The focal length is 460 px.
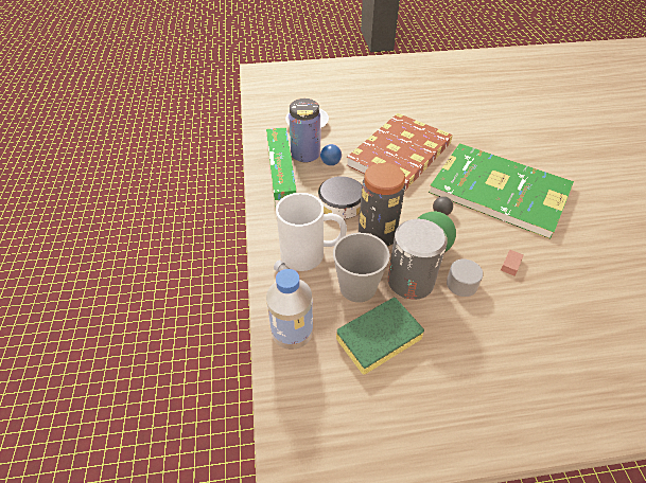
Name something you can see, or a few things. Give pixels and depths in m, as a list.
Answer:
- book (401,147): 0.941 m
- mug (307,237): 0.700 m
- cup (360,261): 0.733 m

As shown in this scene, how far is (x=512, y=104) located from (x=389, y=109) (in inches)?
11.48

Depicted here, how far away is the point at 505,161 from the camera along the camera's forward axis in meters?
0.92

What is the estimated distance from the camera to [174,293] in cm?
166.3

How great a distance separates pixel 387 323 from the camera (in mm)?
663

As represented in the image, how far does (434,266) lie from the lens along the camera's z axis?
66.2cm

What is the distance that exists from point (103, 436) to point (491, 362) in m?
1.17

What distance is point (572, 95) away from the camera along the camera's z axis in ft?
3.65

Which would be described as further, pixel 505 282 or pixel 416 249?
pixel 505 282

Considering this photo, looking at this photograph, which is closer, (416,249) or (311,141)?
(416,249)

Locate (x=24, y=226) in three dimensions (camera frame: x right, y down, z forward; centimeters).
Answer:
(-120.8, -6.2, 188.5)

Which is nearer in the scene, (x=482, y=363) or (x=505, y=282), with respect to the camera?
(x=482, y=363)

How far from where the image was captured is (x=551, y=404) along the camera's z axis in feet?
2.00

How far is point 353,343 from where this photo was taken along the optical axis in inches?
25.25

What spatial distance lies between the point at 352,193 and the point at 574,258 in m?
0.39

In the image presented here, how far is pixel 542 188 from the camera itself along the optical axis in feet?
2.84

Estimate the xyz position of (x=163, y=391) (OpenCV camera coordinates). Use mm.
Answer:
(-486, 458, 1422)

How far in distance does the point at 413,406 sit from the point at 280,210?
1.117ft
